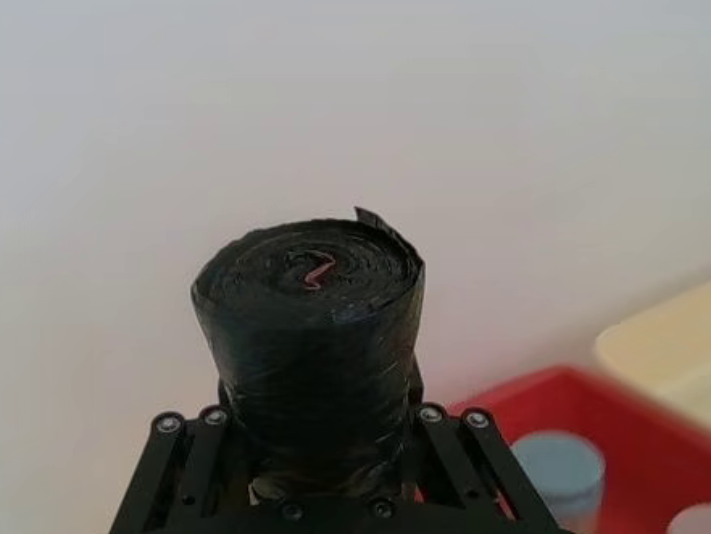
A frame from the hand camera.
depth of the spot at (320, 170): 40 centimeters.
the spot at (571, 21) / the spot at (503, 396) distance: 26 centimeters.
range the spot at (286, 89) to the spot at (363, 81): 5 centimeters.
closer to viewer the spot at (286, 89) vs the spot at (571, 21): The spot at (286, 89).
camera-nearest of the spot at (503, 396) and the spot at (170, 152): The spot at (170, 152).
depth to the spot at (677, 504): 39 centimeters.
